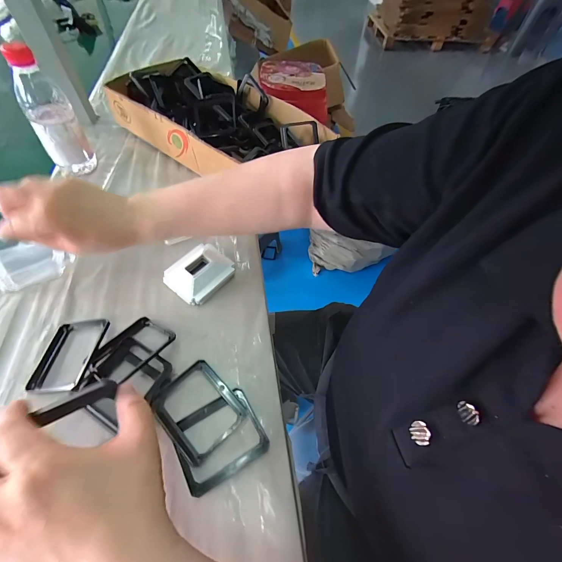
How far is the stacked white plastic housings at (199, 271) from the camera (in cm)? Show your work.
Edge pixels: (176, 294), (222, 253)
Physical span ≈ 8.1 cm
Span in the image = √((222 - 176)² + (294 - 253)²) = 62 px
Focal length ≈ 280 px
Distance = focal length · physical span / span in the image = 280 · 8.1 / 62 = 36.6 cm
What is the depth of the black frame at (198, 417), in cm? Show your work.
Edge pixels: (171, 381), (223, 443)
Physical span ≈ 8.3 cm
Span in the image = √((223 - 171)² + (443 - 381)²) = 81 px
Distance = focal length · physical span / span in the image = 280 · 8.3 / 81 = 28.7 cm
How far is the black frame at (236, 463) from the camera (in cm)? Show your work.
Edge pixels: (182, 470), (256, 416)
Physical span ≈ 9.1 cm
Span in the image = √((256 - 182)² + (470 - 416)²) = 92 px
Distance = focal length · physical span / span in the image = 280 · 9.1 / 92 = 27.7 cm
